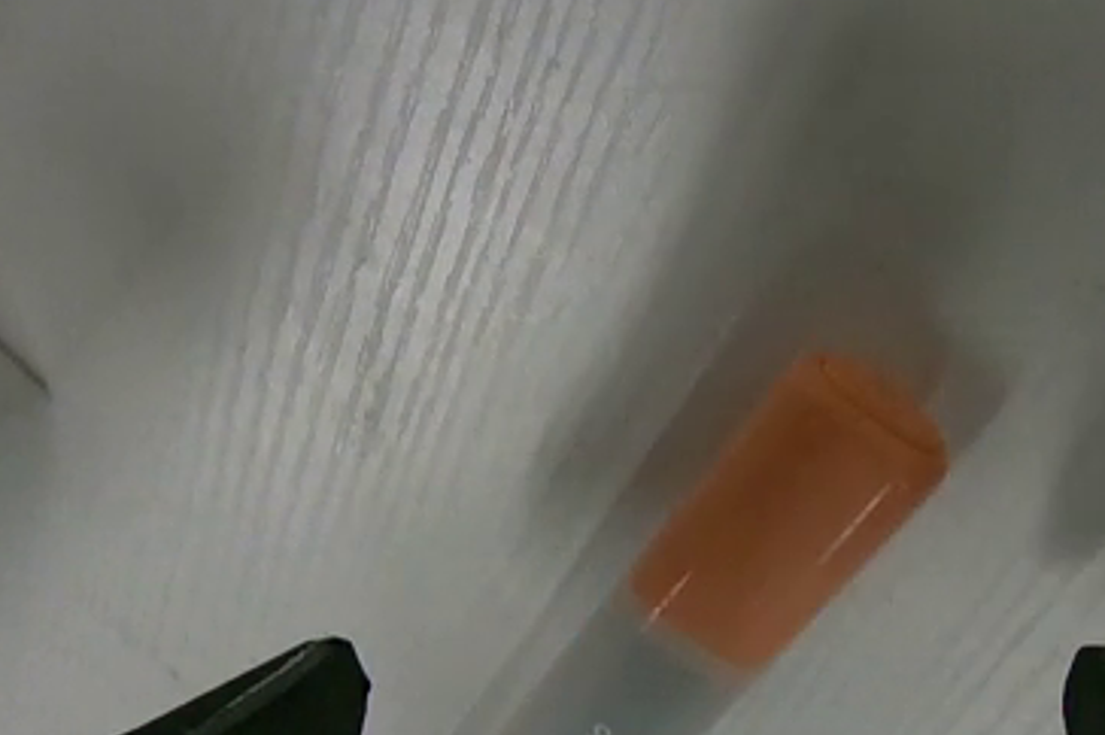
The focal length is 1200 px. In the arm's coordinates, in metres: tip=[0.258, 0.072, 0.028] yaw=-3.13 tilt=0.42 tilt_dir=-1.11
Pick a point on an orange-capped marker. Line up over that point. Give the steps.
Orange-capped marker: at (836, 457)
Where the gripper would land: (720, 639)
Gap right in the picture ≈ 0.014 m
Gap up in the picture ≈ 0.028 m
Picture right, in the arm's axes = (cos(yaw), sin(yaw)) = (cos(-3.13), sin(-3.13)) = (-1.000, -0.012)
Picture up, in the arm's axes = (-sin(yaw), cos(yaw)) = (0.012, -1.000)
Move = gap right × picture right + gap up × picture up = 0.014 × (-1.000, -0.012) + 0.028 × (0.012, -1.000) = (-0.014, -0.028) m
New position = tip + move = (0.258, 0.072) + (-0.014, -0.028) = (0.244, 0.044) m
Length of the move = √((-0.014)² + (-0.028)²) = 0.031 m
Lined up already (within 0.02 m)? 0.031 ≥ 0.02, so no
